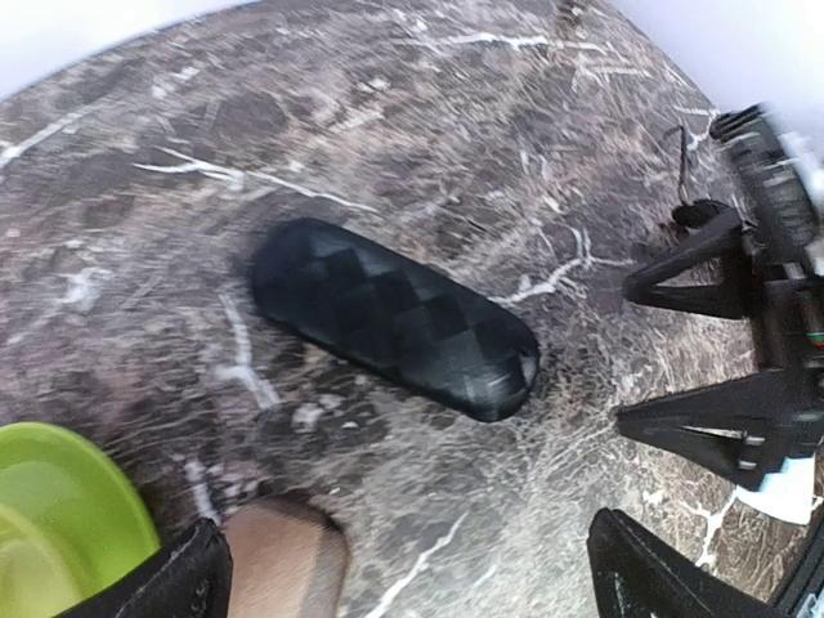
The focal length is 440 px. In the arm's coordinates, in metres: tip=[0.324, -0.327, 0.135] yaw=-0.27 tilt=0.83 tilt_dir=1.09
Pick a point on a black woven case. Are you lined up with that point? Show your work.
Black woven case: at (350, 295)
Going straight down, the gripper lands at: (356, 511)
Offset right in the image: about -0.008 m
Offset up in the image: about 0.104 m
Image right, in the arm's axes = (cos(yaw), sin(yaw)) = (cos(-0.27), sin(-0.27)) = (0.964, -0.267)
Image up, in the arm's axes = (-sin(yaw), cos(yaw)) = (0.267, 0.964)
Move = offset right * image right + offset up * image up = -0.008 * (0.964, -0.267) + 0.104 * (0.267, 0.964) = (0.020, 0.102) m
Goal = tip + move = (0.324, -0.327) + (0.020, 0.102) = (0.344, -0.225) m
Length of the move = sqrt(0.020^2 + 0.102^2) = 0.104 m
Lined up (within 0.02 m)? 0.104 >= 0.02, so no
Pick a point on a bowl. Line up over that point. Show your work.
Bowl: at (75, 518)
Going straight down, the gripper lands at: (356, 511)
Offset right in the image: about -0.151 m
Offset up in the image: about -0.018 m
Image right, in the arm's axes = (cos(yaw), sin(yaw)) = (cos(-0.27), sin(-0.27)) = (0.964, -0.267)
Image up, in the arm's axes = (-sin(yaw), cos(yaw)) = (0.267, 0.964)
Move = offset right * image right + offset up * image up = -0.151 * (0.964, -0.267) + (-0.018) * (0.267, 0.964) = (-0.150, 0.023) m
Goal = tip + move = (0.324, -0.327) + (-0.150, 0.023) = (0.174, -0.304) m
Length of the move = sqrt((-0.150)^2 + 0.023^2) = 0.152 m
Lined up before moving (within 0.02 m)? 0.152 >= 0.02, so no
